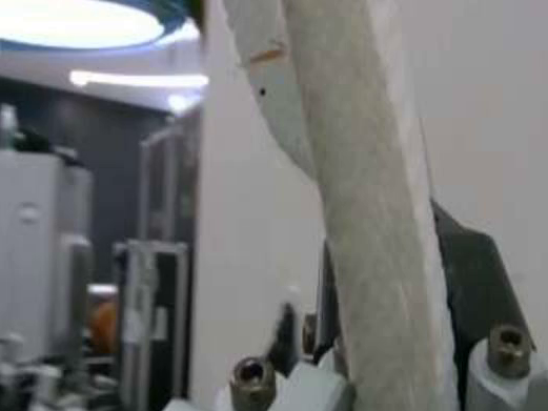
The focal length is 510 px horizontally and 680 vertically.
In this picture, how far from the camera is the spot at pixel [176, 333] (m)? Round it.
about 2.1 m
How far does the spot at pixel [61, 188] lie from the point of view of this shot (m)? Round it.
about 2.4 m
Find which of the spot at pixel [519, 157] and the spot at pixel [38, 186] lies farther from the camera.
the spot at pixel [38, 186]
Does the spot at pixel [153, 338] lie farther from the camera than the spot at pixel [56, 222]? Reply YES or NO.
NO
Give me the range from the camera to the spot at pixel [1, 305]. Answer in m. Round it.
about 2.3 m
